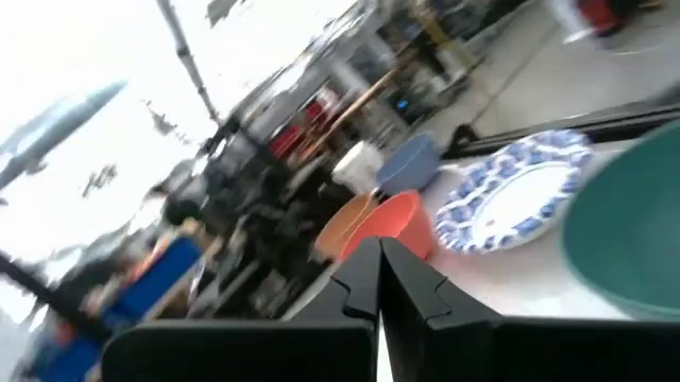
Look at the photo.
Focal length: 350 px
I'd like to know how much farther the spot at (133, 306) is than the spot at (448, 206) from where the camera is. In m, please. A rough figure will do. Reply in plain English. Measured from the camera, the spot at (133, 306) sits behind the spot at (448, 206) by 1.5 meters.
At what distance from the camera does the spot at (524, 244) appear? In m, please. A rough figure will do. Reply in plain English. The z-distance from the camera to the spot at (524, 244) is 0.3 meters.
From where the camera is, is the spot at (22, 41) the more distant one compared to the spot at (369, 259)? Reply YES or NO. YES
How far off is the spot at (116, 186) from whoever took this picture? In m, please. A rough figure will do. Reply in plain English. Measured from the camera, the spot at (116, 186) is 3.1 meters away.
I want to know how far the spot at (88, 143) is from the camera. In m, please. A rough figure will do. Reply in plain English. In this image, the depth of the spot at (88, 143) is roughly 3.1 meters.
